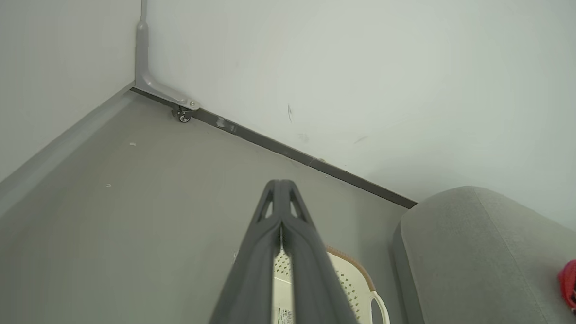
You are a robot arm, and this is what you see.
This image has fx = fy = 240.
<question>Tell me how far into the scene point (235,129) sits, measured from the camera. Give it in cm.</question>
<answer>91.3</answer>
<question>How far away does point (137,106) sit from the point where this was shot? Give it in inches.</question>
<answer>31.6</answer>
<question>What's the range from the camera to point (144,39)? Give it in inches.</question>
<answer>28.3</answer>
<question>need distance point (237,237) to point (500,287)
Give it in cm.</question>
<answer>59.6</answer>
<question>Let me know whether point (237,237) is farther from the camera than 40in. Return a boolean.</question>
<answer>False</answer>
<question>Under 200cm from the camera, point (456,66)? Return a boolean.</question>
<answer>True</answer>
